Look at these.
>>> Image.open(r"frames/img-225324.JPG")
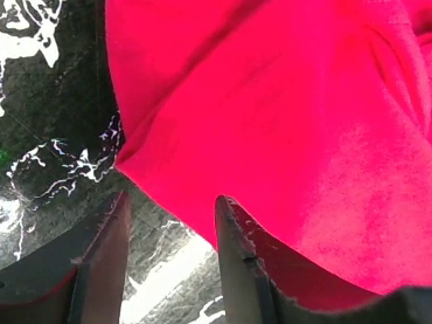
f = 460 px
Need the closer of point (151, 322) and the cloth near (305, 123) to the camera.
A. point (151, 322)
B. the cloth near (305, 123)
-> B
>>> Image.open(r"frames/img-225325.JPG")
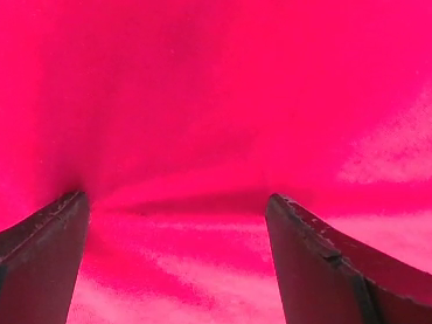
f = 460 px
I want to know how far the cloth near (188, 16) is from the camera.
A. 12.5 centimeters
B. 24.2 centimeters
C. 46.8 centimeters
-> A
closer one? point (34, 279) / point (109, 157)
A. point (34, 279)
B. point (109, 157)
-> A
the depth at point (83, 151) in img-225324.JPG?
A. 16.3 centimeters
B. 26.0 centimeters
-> A
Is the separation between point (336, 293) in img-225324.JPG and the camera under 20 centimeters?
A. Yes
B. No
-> A
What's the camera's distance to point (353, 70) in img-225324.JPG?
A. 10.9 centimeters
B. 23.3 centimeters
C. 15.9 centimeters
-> C
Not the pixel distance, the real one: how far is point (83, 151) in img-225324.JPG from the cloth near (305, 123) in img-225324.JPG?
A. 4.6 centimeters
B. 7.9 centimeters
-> B
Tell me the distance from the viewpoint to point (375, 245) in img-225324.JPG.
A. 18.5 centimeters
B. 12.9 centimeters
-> A
